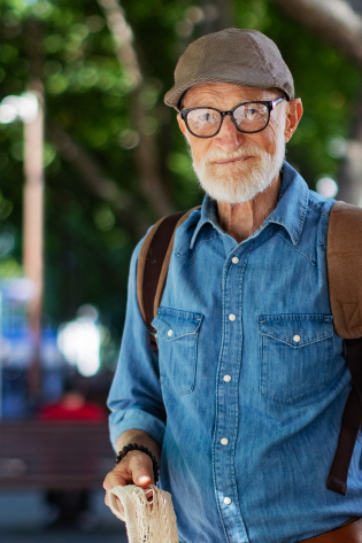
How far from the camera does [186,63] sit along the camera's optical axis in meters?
2.34

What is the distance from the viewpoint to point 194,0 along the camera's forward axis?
13077 mm

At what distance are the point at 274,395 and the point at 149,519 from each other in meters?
0.39

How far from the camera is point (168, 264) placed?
2.54m

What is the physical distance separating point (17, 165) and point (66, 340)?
1368 cm

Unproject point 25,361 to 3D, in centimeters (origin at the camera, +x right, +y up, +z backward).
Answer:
(-513, -297, -3351)

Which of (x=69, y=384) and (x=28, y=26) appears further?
(x=69, y=384)

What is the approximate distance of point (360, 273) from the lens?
2244 millimetres

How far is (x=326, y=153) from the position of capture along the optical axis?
1775 cm

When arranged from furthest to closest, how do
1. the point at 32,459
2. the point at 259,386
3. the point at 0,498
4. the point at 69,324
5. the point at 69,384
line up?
1. the point at 69,324
2. the point at 69,384
3. the point at 0,498
4. the point at 32,459
5. the point at 259,386

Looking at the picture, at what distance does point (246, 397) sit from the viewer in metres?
2.25

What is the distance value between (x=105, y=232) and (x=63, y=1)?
28.6 feet

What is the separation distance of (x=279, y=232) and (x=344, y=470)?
568 millimetres

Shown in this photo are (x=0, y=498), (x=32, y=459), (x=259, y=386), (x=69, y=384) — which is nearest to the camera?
(x=259, y=386)

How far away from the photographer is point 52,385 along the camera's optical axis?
1158 inches

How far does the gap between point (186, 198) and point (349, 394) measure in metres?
16.2

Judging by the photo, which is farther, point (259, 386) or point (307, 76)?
point (307, 76)

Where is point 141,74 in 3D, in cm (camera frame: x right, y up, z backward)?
(-49, 250, -1291)

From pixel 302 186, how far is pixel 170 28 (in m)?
12.6

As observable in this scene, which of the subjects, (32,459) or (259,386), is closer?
(259,386)

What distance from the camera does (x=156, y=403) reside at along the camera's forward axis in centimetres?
262

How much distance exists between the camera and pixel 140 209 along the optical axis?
1697 cm

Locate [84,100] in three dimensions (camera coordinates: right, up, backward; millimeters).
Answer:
(-1616, 2872, -17132)
